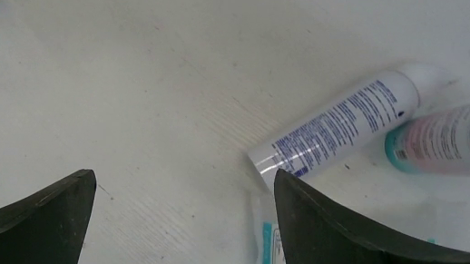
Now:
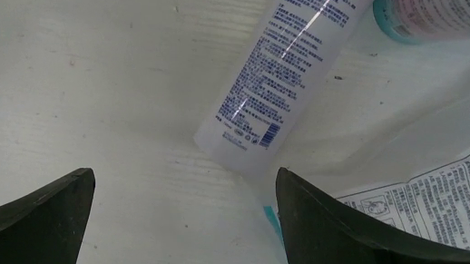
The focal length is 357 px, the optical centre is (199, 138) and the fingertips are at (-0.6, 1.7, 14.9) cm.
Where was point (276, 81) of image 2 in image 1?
[322, 141]
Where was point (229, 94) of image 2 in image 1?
[287, 135]
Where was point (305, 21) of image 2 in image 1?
[355, 117]
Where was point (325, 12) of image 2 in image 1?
[368, 118]
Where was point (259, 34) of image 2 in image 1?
[323, 111]
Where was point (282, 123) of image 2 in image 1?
[311, 170]
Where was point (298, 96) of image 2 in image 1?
[328, 158]
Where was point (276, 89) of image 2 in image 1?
[319, 146]
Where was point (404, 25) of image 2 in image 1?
[404, 150]
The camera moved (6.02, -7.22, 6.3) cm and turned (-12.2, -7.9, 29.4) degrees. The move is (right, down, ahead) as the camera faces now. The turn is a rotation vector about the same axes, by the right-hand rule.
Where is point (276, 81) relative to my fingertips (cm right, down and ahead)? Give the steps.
Same point in image 1: (322, 141)
Lens distortion: small
With the camera's turn undone = (322, 141) rotated by (12.2, 7.9, -29.4) degrees = (348, -16)
Shift in y = -16 - 81 = -97 px
Pixels from centre = -16 - 138 = -154 px
Depth = (focal length * move down - pixels from centre * move ahead) / shift = (357 * (-7.22) - (-154) * 6.3) / (-97) = (-2577.54 - (-970.2)) / (-97) = -1607.34 / (-97) = 16.6 cm
Right of the camera = (x - centre x) * depth / focal length = (276 - 199) * 16.6 / 357 = 3.6 cm
Down from the camera = (y - centre y) * depth / focal length = (81 - 138) * 16.6 / 357 = -2.7 cm
Offset = (right, down, depth) - fingertips = (3.6, -2.7, 16.6) - (-0.6, 1.7, 14.9) = (4.2, -4.4, 1.7) cm
Would the fingertips close on that exact spot? no
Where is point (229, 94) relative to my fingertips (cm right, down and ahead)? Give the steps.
Same point in image 1: (287, 135)
Lens distortion: small
With the camera's turn undone = (287, 135) rotated by (12.2, 7.9, -29.4) degrees = (310, -1)
Shift in y = -1 - 94 = -95 px
Pixels from centre = -1 - 138 = -139 px
Depth = (focal length * move down - pixels from centre * move ahead) / shift = (357 * (-7.22) - (-139) * 6.3) / (-95) = (-2577.54 - (-875.7)) / (-95) = -1701.84 / (-95) = 17.9 cm
Right of the camera = (x - centre x) * depth / focal length = (229 - 199) * 17.9 / 357 = 1.5 cm
Down from the camera = (y - centre y) * depth / focal length = (94 - 138) * 17.9 / 357 = -2.2 cm
Offset = (right, down, depth) - fingertips = (1.5, -2.2, 17.9) - (-0.6, 1.7, 14.9) = (2.1, -3.9, 3.0) cm
Would the fingertips close on that exact spot? no
